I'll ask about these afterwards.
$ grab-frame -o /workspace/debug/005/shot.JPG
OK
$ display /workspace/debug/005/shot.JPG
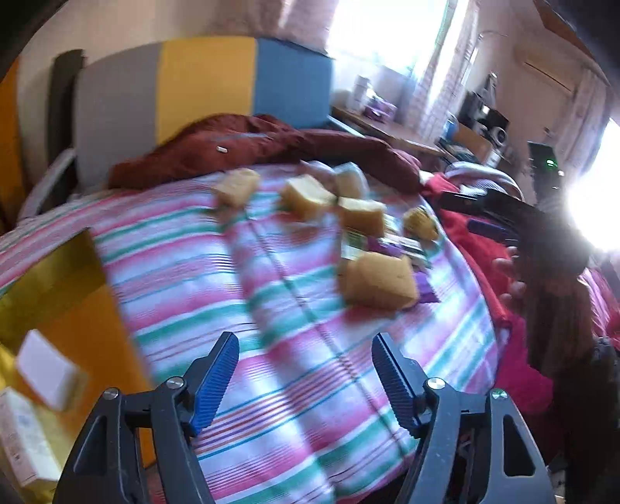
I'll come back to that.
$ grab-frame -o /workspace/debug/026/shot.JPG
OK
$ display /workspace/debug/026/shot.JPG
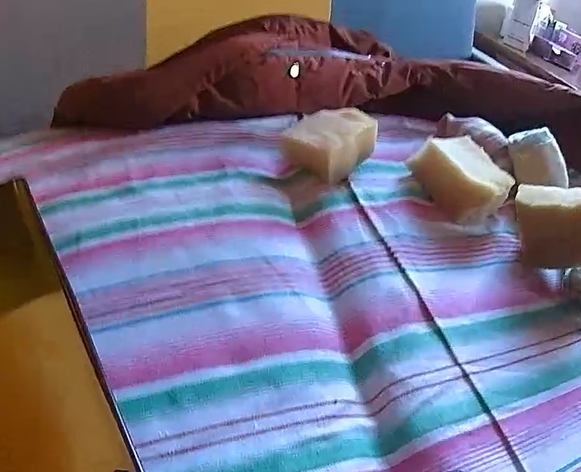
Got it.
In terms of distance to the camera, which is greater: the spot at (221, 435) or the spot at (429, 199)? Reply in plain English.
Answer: My answer is the spot at (429, 199).
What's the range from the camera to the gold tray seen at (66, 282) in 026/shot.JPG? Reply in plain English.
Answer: 17.4cm, roughly.
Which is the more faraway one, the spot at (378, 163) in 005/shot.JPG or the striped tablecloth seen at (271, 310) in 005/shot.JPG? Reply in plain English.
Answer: The spot at (378, 163) in 005/shot.JPG, by depth.
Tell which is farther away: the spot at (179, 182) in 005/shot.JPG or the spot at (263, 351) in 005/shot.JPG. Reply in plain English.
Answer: It's the spot at (179, 182) in 005/shot.JPG.
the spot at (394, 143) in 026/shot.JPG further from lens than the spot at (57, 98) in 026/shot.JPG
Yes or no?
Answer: No
